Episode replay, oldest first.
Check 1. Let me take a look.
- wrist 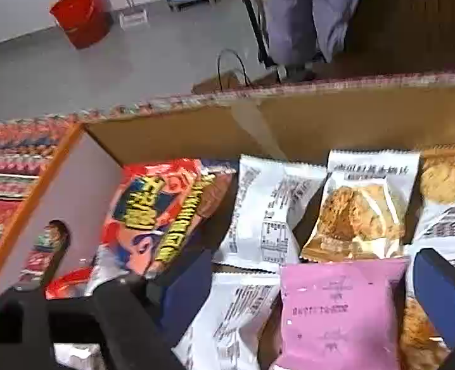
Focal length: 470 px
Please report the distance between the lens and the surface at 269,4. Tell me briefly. Its depth is about 110.7 centimeters.
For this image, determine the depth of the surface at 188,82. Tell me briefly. 203.9 centimeters.
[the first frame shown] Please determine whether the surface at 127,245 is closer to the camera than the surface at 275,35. Yes.
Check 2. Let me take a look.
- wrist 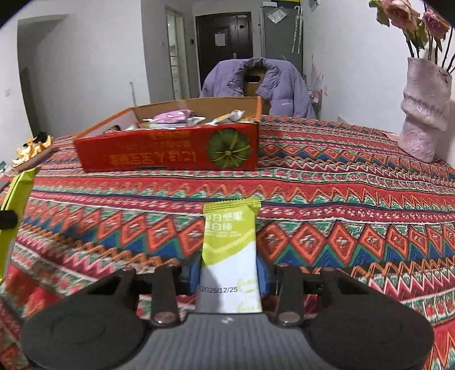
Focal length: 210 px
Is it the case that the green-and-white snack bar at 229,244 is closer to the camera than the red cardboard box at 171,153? Yes.
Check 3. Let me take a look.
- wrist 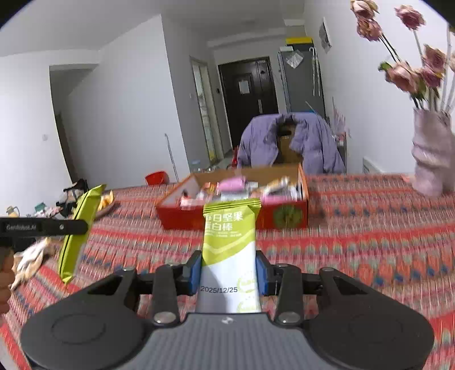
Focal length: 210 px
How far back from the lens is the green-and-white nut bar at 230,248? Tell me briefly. 13.7 centimeters, roughly.
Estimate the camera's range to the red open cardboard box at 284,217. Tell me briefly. About 38.8 centimeters from the camera.
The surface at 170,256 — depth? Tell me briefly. That's 39.5 centimeters.
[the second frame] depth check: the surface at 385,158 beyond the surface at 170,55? No.
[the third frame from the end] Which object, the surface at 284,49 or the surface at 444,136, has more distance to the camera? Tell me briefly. The surface at 284,49 is more distant.
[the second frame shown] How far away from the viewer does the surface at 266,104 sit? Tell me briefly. Roughly 101.9 centimeters.
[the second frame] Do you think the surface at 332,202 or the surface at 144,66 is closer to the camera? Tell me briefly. The surface at 332,202 is nearer.
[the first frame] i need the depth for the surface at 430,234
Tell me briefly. 25.5 centimeters or so.
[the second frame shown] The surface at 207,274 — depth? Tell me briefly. 12.2 centimeters or so.
